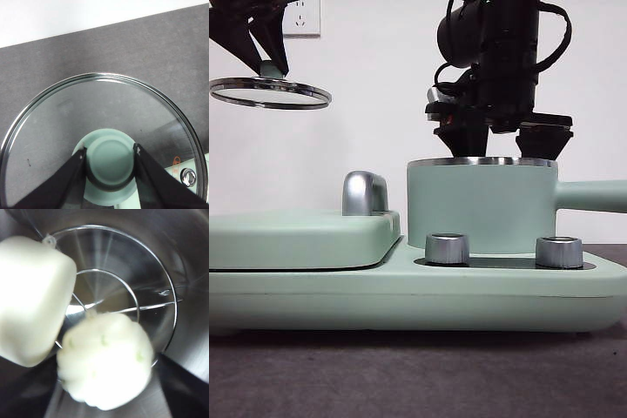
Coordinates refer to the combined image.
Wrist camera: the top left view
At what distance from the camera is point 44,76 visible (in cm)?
45.5

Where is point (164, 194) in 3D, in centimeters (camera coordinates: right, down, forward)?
(2.2, 3.3, 7.2)

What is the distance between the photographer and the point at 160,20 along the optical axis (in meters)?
0.532

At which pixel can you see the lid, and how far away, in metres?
(98, 144), 0.110 metres

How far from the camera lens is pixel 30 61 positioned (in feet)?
1.539

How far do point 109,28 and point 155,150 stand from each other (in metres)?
0.328

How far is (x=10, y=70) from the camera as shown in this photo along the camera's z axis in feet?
1.503

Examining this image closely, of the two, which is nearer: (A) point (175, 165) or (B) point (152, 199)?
(B) point (152, 199)

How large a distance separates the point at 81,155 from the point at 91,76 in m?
0.079

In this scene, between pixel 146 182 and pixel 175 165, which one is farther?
pixel 175 165

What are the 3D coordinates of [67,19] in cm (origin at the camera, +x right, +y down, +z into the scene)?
(-8.6, -19.8, 46.4)

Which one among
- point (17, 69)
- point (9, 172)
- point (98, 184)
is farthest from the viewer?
point (17, 69)

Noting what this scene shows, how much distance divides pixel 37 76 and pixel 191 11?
0.452 metres

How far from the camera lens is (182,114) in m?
0.161

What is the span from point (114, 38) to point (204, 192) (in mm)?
435

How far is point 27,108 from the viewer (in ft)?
0.509

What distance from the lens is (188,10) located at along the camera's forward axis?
0.550 meters

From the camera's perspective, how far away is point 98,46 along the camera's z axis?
49.3cm
